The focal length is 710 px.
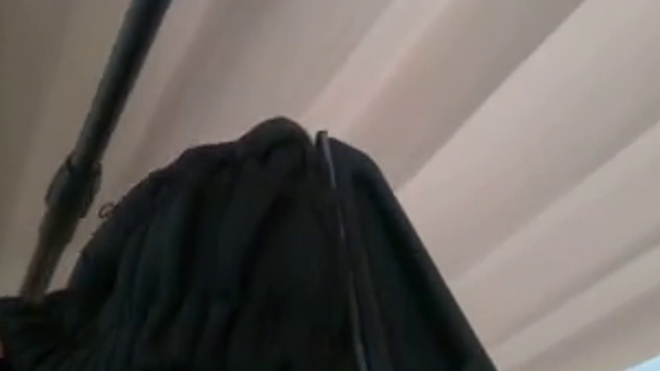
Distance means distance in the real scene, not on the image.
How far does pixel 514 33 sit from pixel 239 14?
24.9cm

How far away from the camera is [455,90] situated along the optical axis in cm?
70.2

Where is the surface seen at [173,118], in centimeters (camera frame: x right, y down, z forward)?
(-17.7, -7.5, 78.4)

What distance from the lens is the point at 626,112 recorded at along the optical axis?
751mm

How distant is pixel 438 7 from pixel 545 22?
93 millimetres

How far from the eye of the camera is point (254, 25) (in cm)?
66.0

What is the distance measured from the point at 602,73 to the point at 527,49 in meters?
0.089

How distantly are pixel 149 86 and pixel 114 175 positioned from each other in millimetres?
171

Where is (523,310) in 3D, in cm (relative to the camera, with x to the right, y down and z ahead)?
(28.9, 19.1, 111.2)

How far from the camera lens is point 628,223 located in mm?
931

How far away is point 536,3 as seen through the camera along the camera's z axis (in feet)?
2.049

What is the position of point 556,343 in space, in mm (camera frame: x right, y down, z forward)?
(367, 261, 1211)

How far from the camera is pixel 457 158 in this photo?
2.534 ft

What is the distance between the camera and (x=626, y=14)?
63.7cm

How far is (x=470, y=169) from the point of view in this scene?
2.604 feet

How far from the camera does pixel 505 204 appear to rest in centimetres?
86.7

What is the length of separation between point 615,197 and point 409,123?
0.300 m

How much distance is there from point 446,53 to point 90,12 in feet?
1.072
